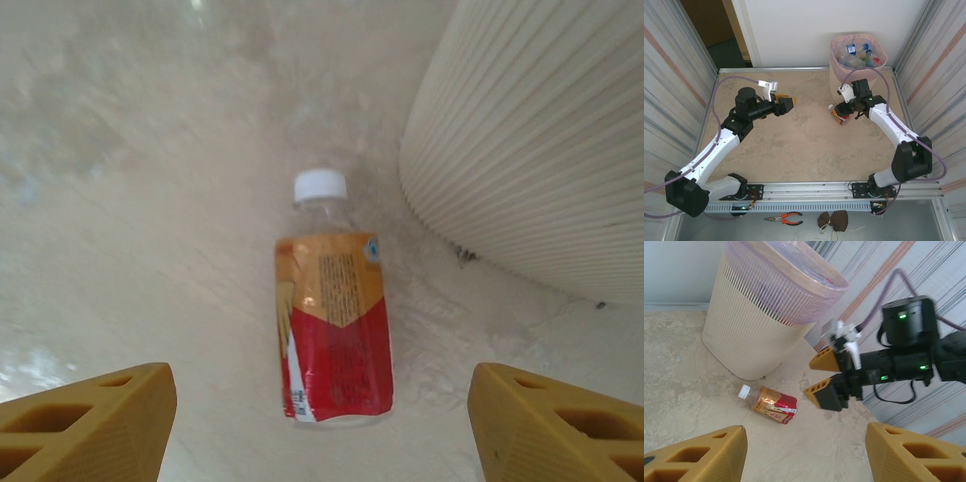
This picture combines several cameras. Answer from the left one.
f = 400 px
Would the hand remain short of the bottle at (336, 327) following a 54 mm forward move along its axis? yes
